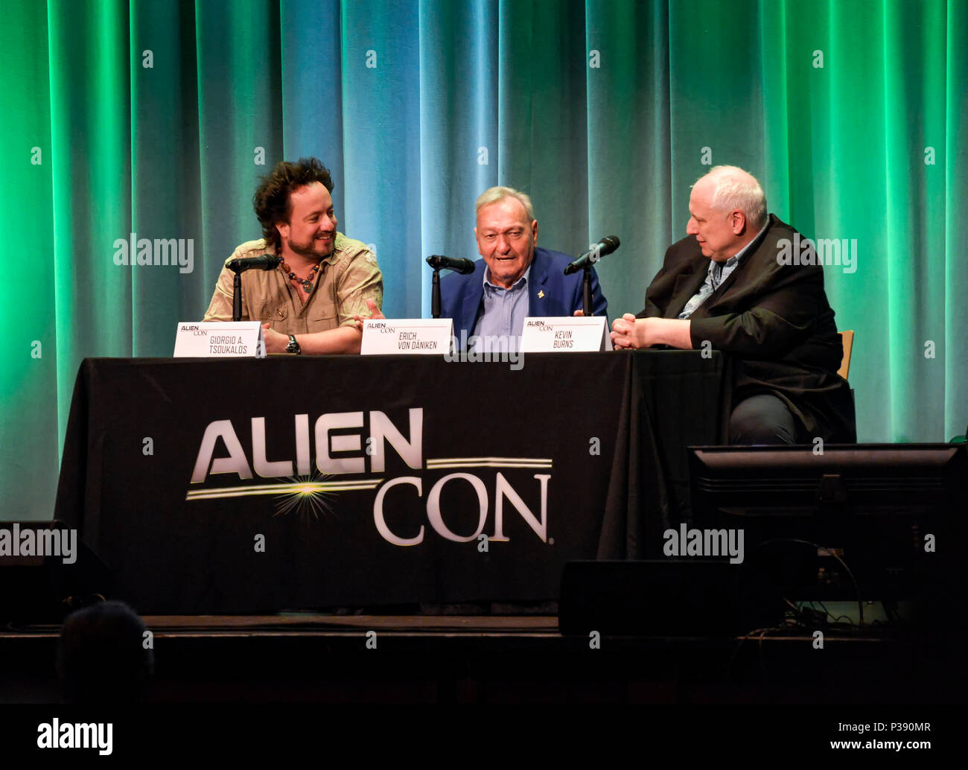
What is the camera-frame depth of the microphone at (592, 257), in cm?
644.5
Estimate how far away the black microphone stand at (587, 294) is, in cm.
640.2
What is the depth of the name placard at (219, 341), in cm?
574.6
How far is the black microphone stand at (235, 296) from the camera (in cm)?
642.2
